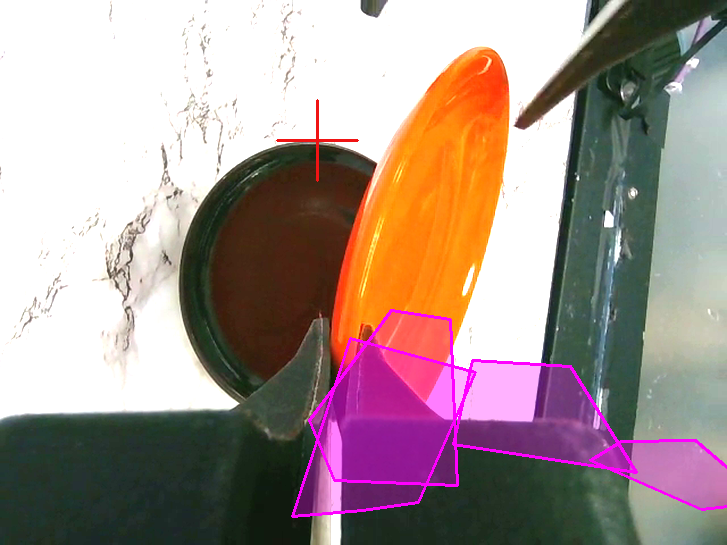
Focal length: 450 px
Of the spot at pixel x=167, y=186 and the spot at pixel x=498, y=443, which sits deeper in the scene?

Between the spot at pixel x=167, y=186 and the spot at pixel x=498, y=443, the greater distance from the camera belongs to the spot at pixel x=167, y=186.

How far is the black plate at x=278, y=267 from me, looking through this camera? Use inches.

The camera's distance to the black plate at x=278, y=267 comes out to 9.4 in.

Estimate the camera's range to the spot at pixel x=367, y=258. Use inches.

The z-distance from the camera to the spot at pixel x=367, y=258 is 4.1 in.

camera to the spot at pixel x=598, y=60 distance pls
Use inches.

The picture puts the spot at pixel x=598, y=60 at a depth of 4.8 in.

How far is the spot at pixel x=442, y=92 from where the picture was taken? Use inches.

From the lens, the spot at pixel x=442, y=92 is about 4.8 in away.

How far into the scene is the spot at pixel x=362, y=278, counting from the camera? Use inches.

Looking through the camera, the spot at pixel x=362, y=278 is about 4.2 in away.

